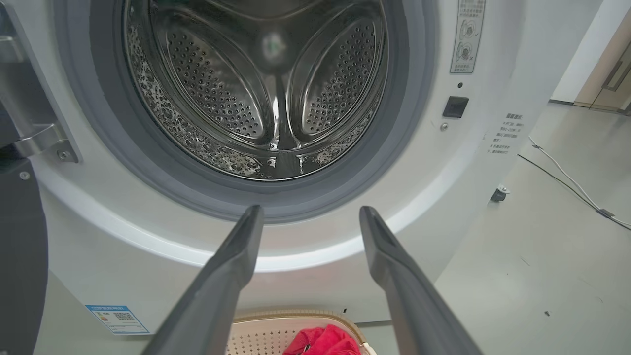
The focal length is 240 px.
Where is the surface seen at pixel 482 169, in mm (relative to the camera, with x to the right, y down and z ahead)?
(184, -4, 263)

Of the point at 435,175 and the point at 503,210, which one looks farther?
the point at 503,210

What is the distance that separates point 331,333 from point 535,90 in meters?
0.384

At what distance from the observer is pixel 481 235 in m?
0.735

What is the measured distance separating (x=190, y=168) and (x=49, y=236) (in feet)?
0.545

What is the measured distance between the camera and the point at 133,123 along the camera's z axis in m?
0.235

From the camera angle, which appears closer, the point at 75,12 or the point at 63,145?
the point at 75,12

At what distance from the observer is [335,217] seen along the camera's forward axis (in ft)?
1.016

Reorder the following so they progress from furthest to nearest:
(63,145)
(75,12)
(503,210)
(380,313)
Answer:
(503,210) → (380,313) → (63,145) → (75,12)

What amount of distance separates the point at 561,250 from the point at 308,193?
0.898m

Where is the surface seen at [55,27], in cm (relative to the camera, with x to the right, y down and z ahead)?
(-18.9, -10.6, 16.3)

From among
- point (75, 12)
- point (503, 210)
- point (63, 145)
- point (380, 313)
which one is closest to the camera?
point (75, 12)

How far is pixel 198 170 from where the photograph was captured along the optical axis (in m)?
0.300

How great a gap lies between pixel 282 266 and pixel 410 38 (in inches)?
11.83

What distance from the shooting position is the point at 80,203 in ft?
0.794

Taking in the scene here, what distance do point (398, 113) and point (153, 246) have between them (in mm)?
312

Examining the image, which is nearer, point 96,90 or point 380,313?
point 96,90

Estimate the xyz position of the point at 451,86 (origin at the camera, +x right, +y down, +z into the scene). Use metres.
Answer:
(0.127, -0.081, 0.222)

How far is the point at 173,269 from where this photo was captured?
0.306m

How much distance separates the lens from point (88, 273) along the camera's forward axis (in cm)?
29.6

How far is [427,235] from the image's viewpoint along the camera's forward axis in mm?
322

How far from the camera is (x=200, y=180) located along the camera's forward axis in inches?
11.19

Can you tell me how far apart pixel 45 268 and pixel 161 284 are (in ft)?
0.458
